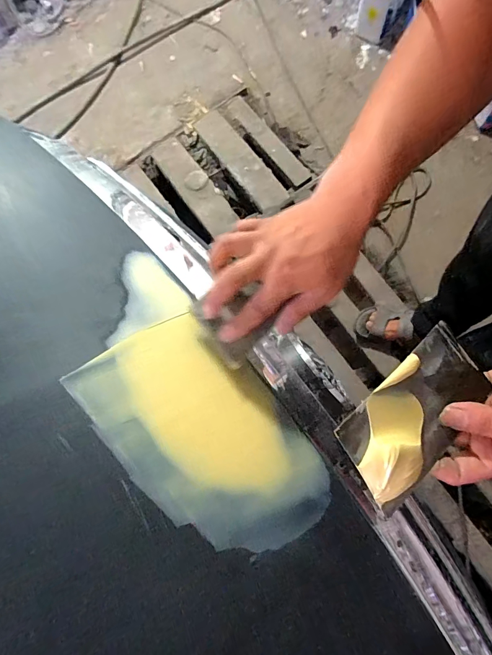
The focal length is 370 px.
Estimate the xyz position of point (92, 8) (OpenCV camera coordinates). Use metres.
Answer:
(-0.569, -1.181, 1.540)

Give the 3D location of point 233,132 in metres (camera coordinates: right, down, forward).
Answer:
(-0.040, -0.655, 1.339)

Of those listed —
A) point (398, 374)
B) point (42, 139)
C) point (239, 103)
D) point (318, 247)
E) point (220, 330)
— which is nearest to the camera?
point (398, 374)

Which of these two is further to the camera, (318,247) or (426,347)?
(318,247)

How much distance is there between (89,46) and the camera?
148.9 centimetres

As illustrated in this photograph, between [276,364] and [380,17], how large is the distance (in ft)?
4.91

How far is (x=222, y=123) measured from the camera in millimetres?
1354

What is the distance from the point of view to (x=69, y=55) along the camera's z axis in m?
1.48

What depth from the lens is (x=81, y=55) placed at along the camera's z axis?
1.48 m

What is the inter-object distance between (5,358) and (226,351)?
18.2 centimetres

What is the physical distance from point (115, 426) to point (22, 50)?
69.17 inches

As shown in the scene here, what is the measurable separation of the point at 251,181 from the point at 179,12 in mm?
756

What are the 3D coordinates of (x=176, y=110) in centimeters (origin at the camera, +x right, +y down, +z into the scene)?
(-23.7, -73.8, 137.3)

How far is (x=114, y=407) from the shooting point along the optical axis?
1.032 ft

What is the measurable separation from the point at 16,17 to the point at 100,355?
1814 mm

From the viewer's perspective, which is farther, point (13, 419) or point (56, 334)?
point (56, 334)

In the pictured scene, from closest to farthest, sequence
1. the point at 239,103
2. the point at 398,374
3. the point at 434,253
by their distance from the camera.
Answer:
the point at 398,374 < the point at 434,253 < the point at 239,103

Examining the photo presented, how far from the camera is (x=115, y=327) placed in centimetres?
35.2

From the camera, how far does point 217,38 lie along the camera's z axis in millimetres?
1440

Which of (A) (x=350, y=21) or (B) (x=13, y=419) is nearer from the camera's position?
(B) (x=13, y=419)

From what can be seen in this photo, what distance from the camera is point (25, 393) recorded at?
303 mm

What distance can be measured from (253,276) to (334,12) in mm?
1598

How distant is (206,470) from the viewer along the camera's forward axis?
1.009 feet
